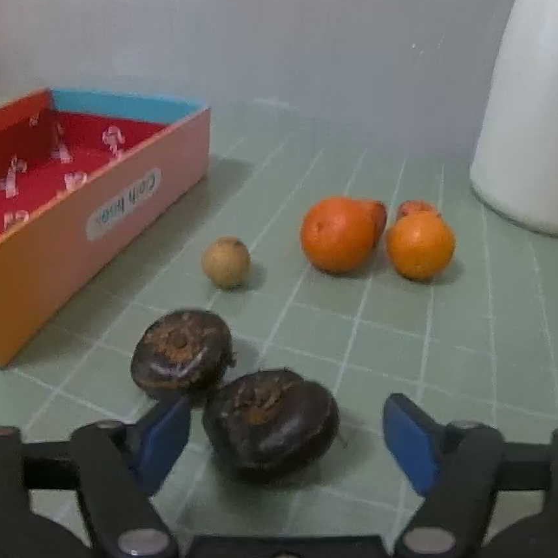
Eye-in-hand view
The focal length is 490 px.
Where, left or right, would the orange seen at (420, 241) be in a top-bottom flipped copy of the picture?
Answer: right
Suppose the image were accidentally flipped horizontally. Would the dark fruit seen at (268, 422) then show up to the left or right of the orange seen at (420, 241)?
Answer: right
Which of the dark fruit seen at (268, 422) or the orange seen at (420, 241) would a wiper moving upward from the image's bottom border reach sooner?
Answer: the dark fruit
